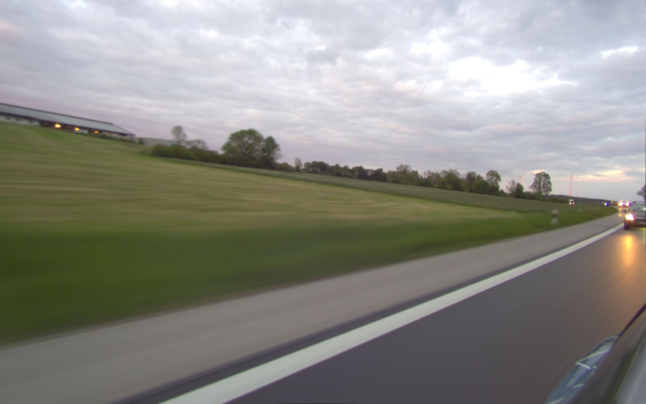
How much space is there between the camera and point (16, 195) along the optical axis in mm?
13400

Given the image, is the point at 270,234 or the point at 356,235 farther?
the point at 356,235

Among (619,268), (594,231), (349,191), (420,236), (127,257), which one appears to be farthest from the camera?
(349,191)

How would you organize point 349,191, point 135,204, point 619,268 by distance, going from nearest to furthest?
1. point 619,268
2. point 135,204
3. point 349,191

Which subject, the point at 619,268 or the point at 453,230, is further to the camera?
the point at 453,230

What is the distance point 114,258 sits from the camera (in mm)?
5838

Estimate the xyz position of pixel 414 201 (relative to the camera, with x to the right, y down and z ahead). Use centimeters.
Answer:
(1088, 33, 3795)

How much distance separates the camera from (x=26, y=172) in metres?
21.9

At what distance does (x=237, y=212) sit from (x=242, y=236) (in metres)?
7.28

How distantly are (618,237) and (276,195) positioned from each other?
70.9 ft

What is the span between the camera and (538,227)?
654 inches

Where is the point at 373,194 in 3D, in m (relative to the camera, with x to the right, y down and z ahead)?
(6.87, -0.45, 41.50)

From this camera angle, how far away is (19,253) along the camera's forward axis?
580cm

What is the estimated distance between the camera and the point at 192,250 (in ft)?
23.2

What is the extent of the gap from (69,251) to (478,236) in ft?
39.3

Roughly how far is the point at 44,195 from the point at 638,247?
22.1 meters

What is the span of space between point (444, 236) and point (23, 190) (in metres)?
17.8

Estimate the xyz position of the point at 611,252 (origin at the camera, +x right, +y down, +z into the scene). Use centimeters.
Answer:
(855, 153, 975)

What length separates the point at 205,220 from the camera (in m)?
12.5

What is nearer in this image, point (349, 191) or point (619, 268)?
point (619, 268)

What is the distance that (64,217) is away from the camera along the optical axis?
10175 mm

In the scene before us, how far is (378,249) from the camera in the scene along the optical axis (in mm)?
8204

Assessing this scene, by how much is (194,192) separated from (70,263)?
1678cm
